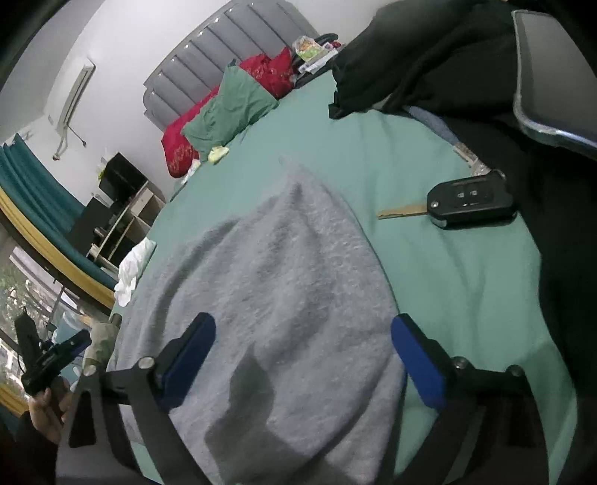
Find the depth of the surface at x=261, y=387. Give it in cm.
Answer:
11.8 cm or so.
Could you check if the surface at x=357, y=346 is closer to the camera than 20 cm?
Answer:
yes
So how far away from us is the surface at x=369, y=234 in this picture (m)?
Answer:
0.172 m.
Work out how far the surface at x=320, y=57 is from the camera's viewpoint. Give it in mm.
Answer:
Approximately 862 mm.
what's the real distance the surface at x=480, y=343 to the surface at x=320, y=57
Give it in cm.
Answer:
They're about 129.9 cm apart.
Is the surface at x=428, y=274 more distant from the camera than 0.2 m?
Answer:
no
